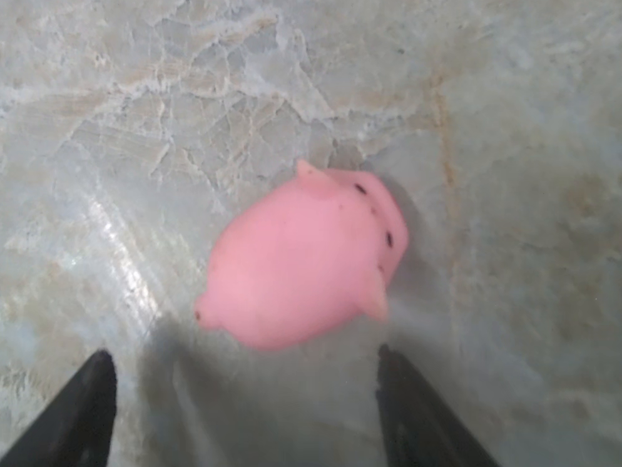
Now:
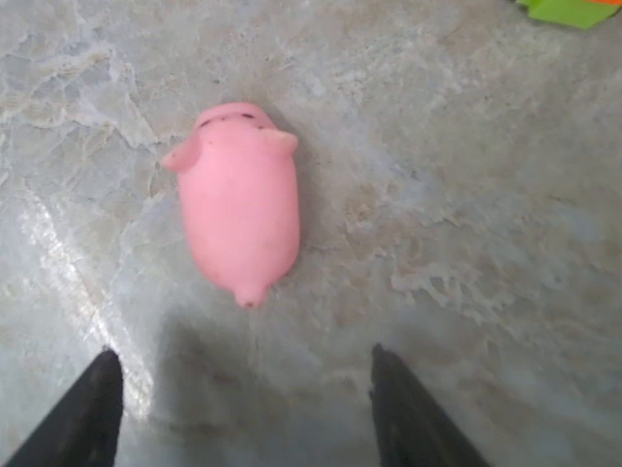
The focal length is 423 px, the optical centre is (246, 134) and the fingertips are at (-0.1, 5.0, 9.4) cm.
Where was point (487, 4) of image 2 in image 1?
out of view
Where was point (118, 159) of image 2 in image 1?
[290, 134]
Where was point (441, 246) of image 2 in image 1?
out of view
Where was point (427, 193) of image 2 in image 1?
out of view
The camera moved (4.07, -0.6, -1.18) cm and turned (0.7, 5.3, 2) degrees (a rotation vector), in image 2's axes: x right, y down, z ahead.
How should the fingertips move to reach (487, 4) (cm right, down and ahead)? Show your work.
In image 1: out of view, so can't triangulate
Depth: about 13.4 cm
Right of the camera: about 7.7 cm
Down from the camera: about -3.9 cm
From the fingertips = (right, down, depth) - fingertips = (7.7, -3.9, 13.4) - (-0.1, 5.0, 9.4) = (7.8, -8.9, 4.0) cm
Between the fingers? no
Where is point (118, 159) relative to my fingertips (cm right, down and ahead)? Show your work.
In image 1: (290, 134)
Lens distortion: small
Without the rotation = (290, 134) rotated by (-0.7, -5.3, -2) degrees = (251, 138)
Disparity in x = 251 - 118 = 133 px
Pixels from centre = 251 - 246 = 5 px
Depth = (focal length * move right - pixels from centre * move ahead) / disparity = (423 * 4.07 - 5 * (-1.18)) / 133 = (1721.61 - (-5.9)) / 133 = 1727.51 / 133 = 13.0 cm
Right of the camera = (x - centre x) * depth / focal length = (118 - 246) * 13.0 / 423 = -3.9 cm
Down from the camera = (y - centre y) * depth / focal length = (159 - 134) * 13.0 / 423 = 0.8 cm
From the fingertips = (right, down, depth) - fingertips = (-3.9, 0.8, 13.0) - (-0.1, 5.0, 9.4) = (-3.8, -4.2, 3.6) cm
Between the fingers? no
